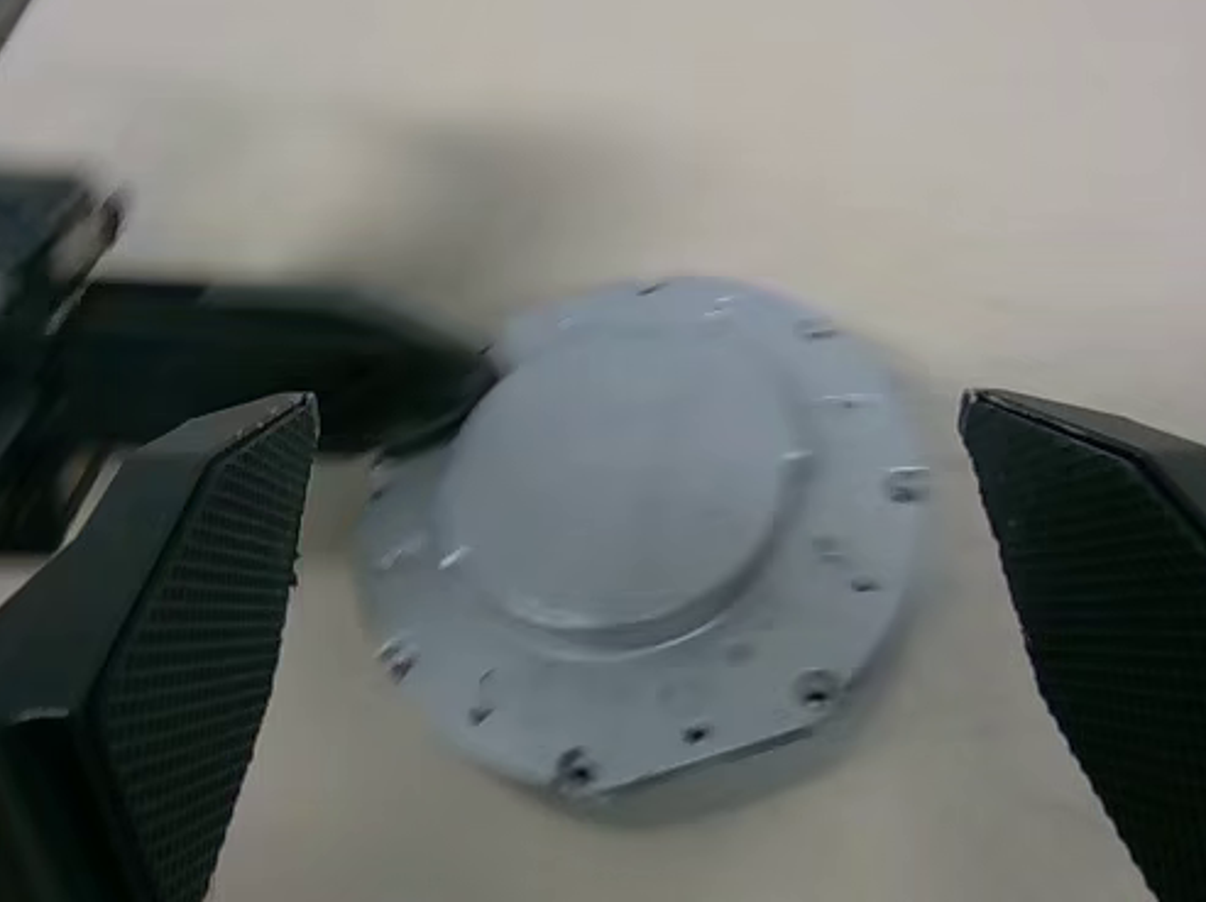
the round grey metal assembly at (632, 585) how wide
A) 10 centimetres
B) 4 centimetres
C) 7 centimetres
A

